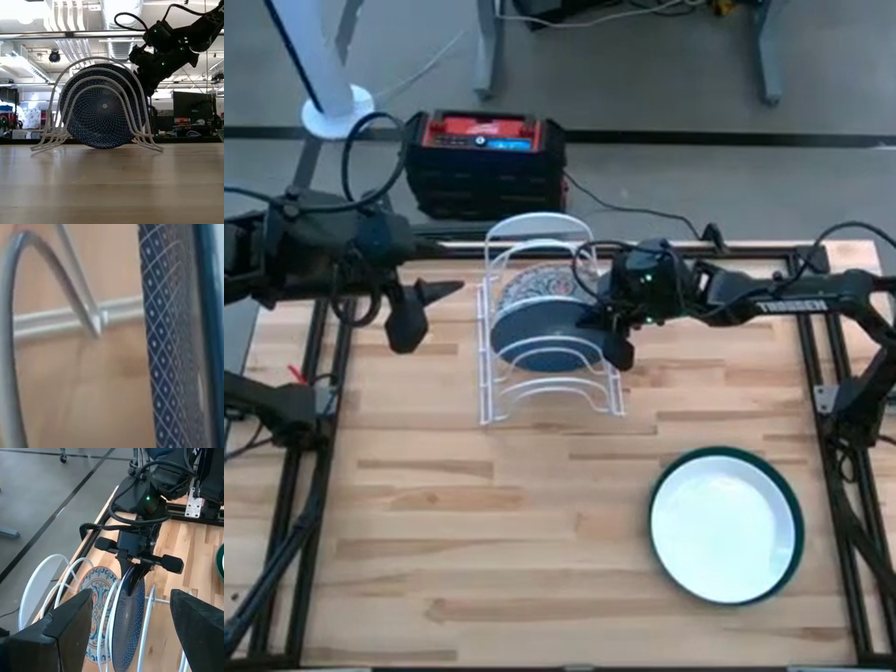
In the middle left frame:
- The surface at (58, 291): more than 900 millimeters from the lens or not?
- nope
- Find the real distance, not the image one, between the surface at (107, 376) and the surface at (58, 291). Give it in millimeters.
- About 89 millimeters apart.
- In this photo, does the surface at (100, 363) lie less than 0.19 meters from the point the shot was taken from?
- nope
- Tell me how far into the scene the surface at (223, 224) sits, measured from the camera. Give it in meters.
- Estimated at 0.076 meters.
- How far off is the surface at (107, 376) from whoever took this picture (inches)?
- Somewhere near 11.4 inches.
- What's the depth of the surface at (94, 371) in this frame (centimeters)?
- 29.5 centimeters, roughly.
